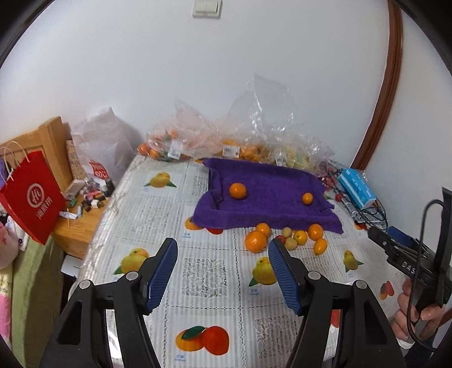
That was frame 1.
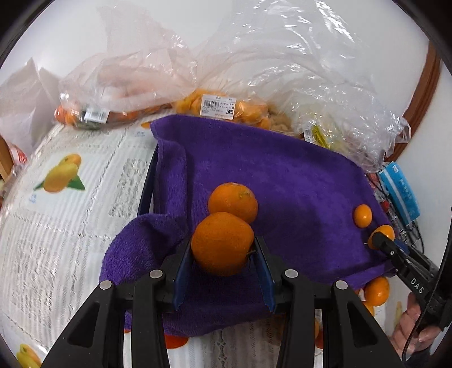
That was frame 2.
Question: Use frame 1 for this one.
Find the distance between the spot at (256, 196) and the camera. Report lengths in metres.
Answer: The depth is 0.445m.

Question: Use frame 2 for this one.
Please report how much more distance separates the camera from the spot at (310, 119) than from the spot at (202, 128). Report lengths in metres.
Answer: 0.040m more distance.

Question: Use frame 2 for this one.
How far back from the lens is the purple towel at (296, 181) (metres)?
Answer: Somewhere near 0.220m.

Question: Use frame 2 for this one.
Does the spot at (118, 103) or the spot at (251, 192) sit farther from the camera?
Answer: The spot at (118, 103), it's more distant.

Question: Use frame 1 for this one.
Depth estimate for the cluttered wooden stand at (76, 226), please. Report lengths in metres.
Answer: It's 0.458m away.

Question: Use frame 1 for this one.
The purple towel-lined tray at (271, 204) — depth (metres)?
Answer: The camera is 0.434m from the purple towel-lined tray at (271, 204).

